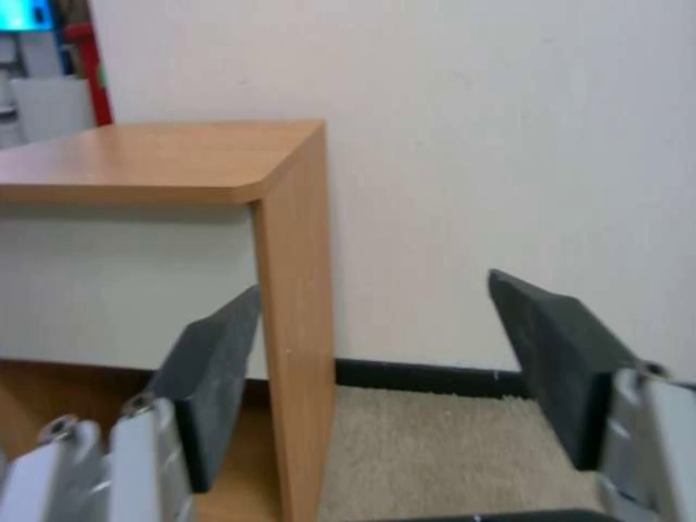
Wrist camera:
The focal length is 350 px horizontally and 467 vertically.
Input: For the log: distance between the surface at [423, 64] and the surface at [366, 142]? A rough figure will do.
Output: 142 mm
Input: Estimate the distance from the camera to the surface at [177, 100]. A rough figure will do.
Output: 668 mm
Input: Check which of the surface at [423, 64] and the surface at [142, 333] is farther from the camera.
Output: The surface at [423, 64]
